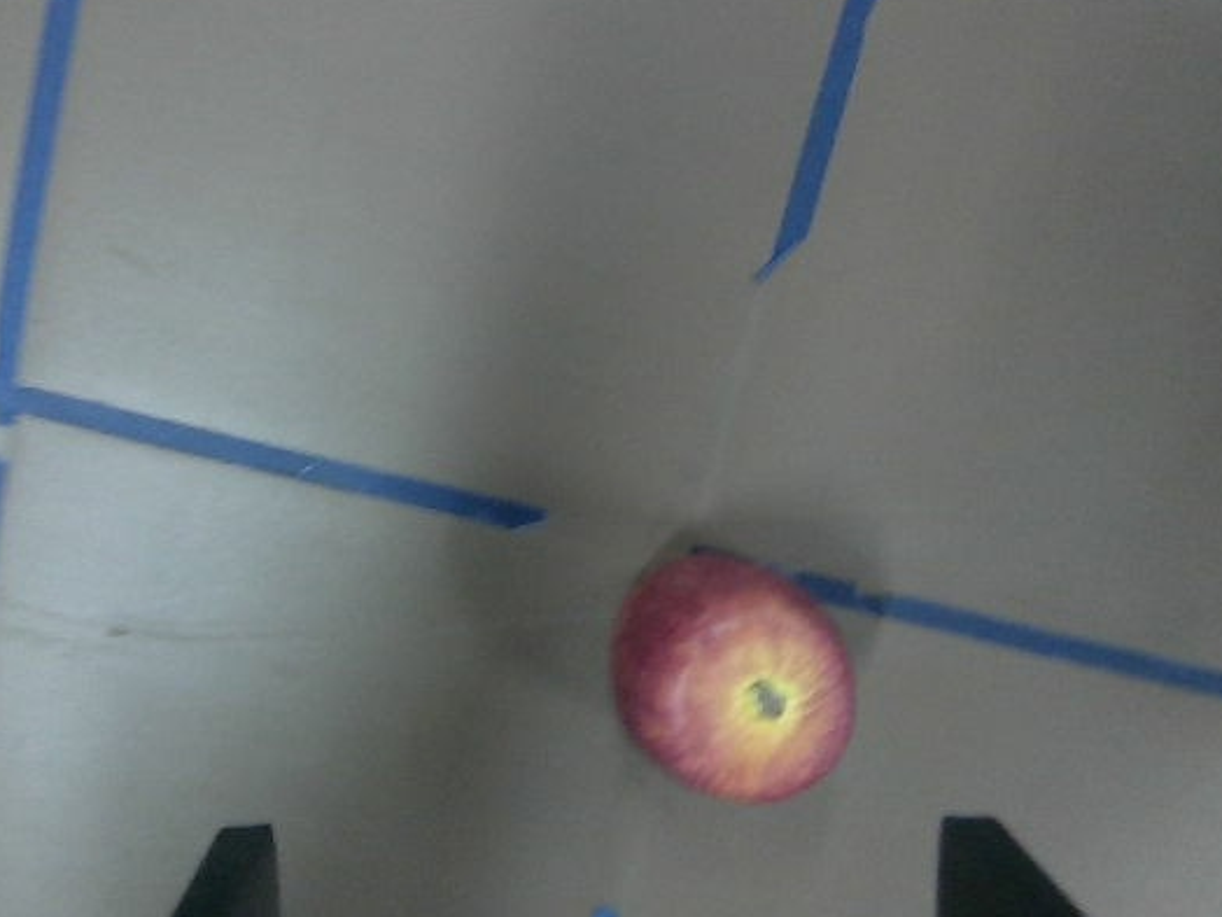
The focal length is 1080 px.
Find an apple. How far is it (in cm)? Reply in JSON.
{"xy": [731, 661], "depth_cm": 31.8}
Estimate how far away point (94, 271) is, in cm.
35.7
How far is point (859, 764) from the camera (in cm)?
38.7
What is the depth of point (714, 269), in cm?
36.0
